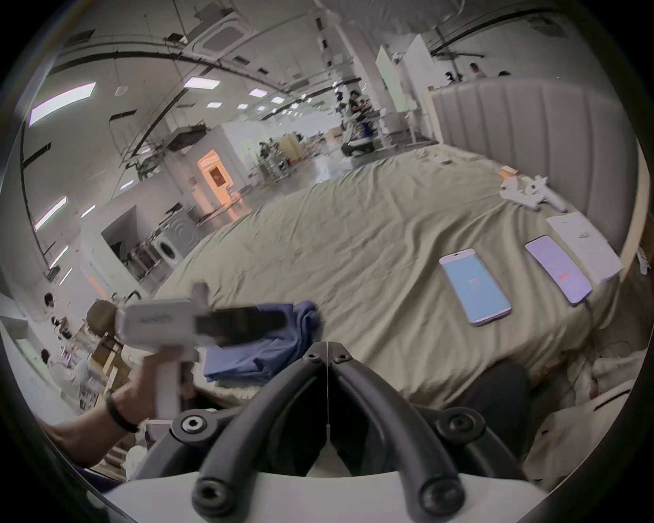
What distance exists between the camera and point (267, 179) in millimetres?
6106

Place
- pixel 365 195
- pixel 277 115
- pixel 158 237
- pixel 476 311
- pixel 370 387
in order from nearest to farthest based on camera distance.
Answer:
pixel 370 387
pixel 476 311
pixel 365 195
pixel 158 237
pixel 277 115

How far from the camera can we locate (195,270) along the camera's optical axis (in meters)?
0.858

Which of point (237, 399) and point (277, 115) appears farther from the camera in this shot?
point (277, 115)

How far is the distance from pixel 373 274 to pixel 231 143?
7653 millimetres

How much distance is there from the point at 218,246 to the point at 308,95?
24.863 ft

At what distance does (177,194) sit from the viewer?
599.8 cm

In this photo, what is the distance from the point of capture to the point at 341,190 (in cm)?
83.6

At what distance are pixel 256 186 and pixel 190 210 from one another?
2.949 metres

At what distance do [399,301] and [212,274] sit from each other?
72.5 centimetres

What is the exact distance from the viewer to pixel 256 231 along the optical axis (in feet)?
2.840

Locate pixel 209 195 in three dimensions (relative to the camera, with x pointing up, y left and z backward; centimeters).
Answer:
(267.0, 478.2, -663.8)

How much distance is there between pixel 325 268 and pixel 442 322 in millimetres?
281

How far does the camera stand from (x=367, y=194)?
683mm

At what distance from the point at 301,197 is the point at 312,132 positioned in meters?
7.022

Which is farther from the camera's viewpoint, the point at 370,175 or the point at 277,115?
the point at 277,115

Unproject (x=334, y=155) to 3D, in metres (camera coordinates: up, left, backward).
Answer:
(3.187, -0.210, -5.225)

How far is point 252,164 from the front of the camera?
6490 mm

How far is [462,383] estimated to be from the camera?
0.173m

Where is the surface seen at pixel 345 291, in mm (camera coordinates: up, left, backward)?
(-59, -36, -369)

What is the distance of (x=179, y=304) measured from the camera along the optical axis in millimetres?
183

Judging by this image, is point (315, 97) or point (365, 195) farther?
point (315, 97)

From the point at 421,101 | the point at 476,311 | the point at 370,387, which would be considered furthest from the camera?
the point at 421,101
